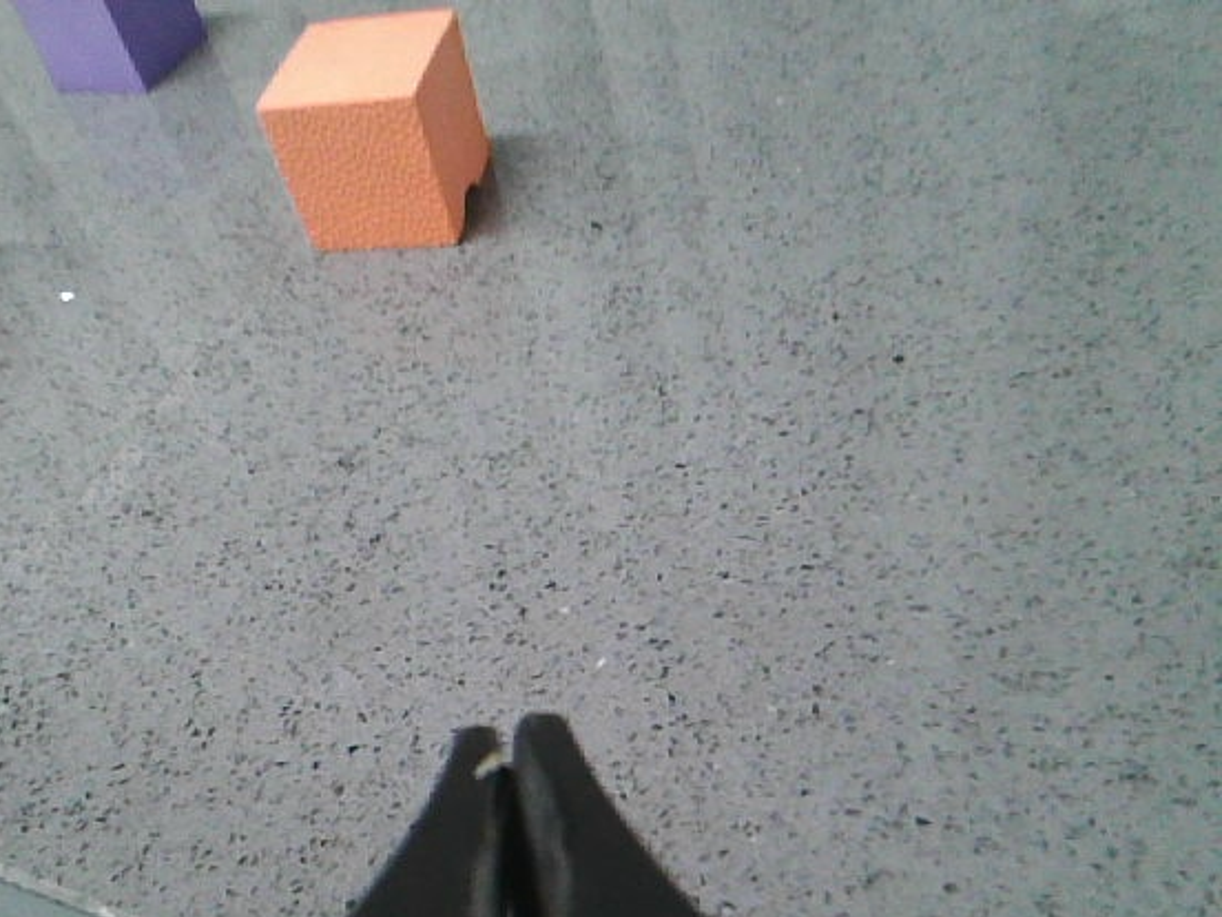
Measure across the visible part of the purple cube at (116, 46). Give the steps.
Real size ~ 8.0 cm
Endpoints: (36, 46), (198, 46)
Size in pixels = 198 - 36 = 162 px
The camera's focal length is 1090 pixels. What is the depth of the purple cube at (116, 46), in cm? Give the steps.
Depth = focal length * real size / size in pixels = 1090 * 8.0 / 162 = 53.8 cm
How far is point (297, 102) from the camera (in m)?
0.379
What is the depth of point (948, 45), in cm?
43.1
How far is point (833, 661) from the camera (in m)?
0.259
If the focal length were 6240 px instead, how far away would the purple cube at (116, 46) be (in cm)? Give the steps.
Depth = focal length * real size / size in pixels = 6240 * 8.0 / 162 = 308.1 cm
